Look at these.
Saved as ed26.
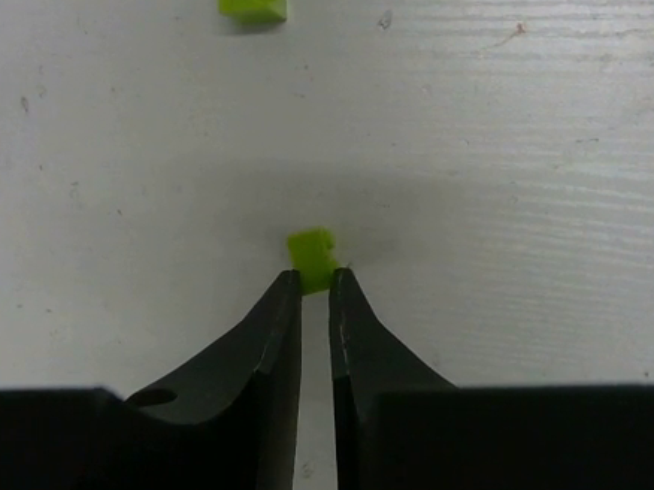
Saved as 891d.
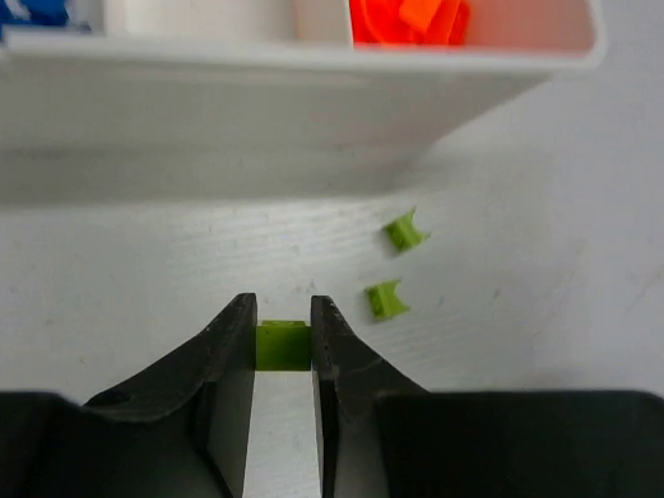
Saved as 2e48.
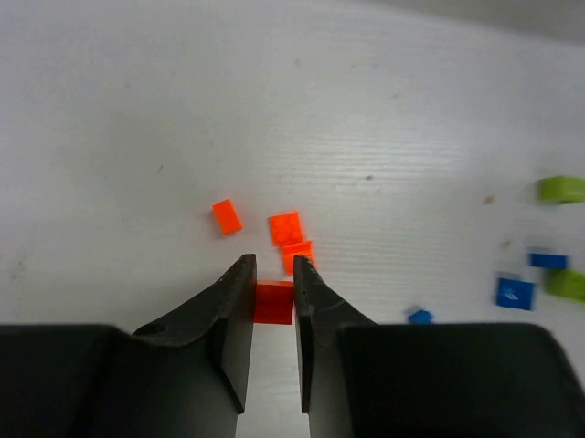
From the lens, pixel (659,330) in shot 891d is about two hundred ninety-four millimetres away.
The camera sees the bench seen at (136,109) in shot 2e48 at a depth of one hundred eighty-two millimetres.
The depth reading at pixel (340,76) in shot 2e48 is one hundred ninety-four millimetres.
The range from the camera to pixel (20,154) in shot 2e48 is one hundred seventy-five millimetres.
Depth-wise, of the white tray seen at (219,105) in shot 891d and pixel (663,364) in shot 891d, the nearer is the white tray seen at (219,105) in shot 891d.
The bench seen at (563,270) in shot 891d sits two hundred eighty-two millimetres from the camera.
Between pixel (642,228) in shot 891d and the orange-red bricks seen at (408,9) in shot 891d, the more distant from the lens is pixel (642,228) in shot 891d.
